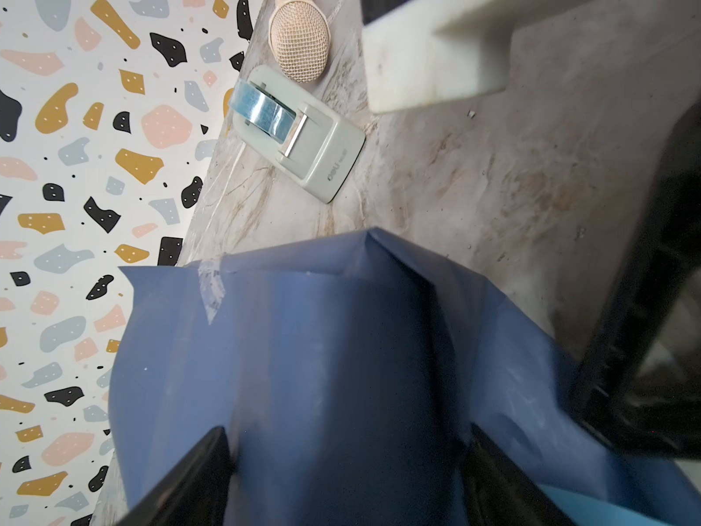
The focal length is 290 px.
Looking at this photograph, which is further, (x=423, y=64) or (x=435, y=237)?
(x=435, y=237)

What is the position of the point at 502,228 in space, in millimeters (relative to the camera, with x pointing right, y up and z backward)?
(64, 13, -125)

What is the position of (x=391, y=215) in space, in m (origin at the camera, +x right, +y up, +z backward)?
(0.023, 0.024, -0.169)

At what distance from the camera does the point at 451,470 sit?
0.098 metres

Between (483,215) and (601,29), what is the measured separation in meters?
0.075

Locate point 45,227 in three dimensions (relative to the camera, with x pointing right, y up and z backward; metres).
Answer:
(-0.397, 0.043, -0.379)

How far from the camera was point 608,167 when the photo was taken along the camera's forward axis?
0.106m

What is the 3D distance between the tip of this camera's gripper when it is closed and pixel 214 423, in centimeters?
5.0

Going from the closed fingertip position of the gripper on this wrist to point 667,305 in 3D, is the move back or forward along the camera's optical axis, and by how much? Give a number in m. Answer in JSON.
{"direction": "back", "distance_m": 0.036}

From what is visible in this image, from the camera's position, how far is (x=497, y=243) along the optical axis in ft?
0.411

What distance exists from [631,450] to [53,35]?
0.574 m

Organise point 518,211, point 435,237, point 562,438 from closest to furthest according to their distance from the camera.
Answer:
point 562,438, point 518,211, point 435,237

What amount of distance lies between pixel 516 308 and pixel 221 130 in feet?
1.465

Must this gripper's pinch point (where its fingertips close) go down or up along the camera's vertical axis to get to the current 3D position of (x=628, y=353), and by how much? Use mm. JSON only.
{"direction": "up", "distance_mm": 37}

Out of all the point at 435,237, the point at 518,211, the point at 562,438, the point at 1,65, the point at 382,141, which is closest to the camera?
the point at 562,438

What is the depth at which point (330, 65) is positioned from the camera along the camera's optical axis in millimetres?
255

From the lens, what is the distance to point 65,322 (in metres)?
0.414

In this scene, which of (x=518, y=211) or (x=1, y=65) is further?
(x=1, y=65)

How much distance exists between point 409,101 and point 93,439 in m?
0.678

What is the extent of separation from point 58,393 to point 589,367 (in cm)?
63.6

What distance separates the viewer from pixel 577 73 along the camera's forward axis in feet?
0.395

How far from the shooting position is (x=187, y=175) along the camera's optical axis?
46.1 cm

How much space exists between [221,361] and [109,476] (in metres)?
0.555

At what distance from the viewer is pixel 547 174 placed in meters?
0.118

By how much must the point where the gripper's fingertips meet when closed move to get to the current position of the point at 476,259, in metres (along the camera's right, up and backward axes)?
(0.057, 0.056, -0.038)

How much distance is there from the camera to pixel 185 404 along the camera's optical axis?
11.8cm

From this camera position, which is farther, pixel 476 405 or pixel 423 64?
pixel 476 405
